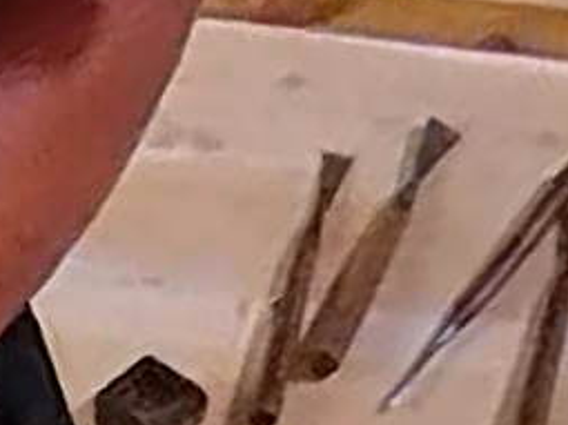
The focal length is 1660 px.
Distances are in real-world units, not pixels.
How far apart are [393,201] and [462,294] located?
91mm

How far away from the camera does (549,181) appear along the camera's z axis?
1148mm

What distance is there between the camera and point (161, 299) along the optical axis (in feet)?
3.40

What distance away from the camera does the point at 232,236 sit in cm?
108.4

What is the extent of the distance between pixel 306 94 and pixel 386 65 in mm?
75

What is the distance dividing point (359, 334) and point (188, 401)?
128 mm

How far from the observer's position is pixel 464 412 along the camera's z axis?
978 millimetres

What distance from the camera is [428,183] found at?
1.13 meters

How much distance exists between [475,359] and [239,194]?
0.20 meters

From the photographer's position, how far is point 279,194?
1120mm

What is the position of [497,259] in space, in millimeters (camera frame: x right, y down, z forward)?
(137, 30, 1093)

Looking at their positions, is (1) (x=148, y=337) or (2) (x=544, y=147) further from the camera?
(2) (x=544, y=147)

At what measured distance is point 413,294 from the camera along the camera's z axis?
105.7cm

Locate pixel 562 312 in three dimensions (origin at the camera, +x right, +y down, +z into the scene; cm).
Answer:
(17.2, 6.2, 105.8)

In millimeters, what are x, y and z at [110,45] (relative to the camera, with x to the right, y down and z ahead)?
(-38, -37, 361)

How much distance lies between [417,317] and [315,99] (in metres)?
0.22

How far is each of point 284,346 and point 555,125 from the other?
0.984ft

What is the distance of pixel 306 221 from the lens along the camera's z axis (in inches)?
43.27

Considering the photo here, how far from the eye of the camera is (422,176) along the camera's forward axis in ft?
3.74
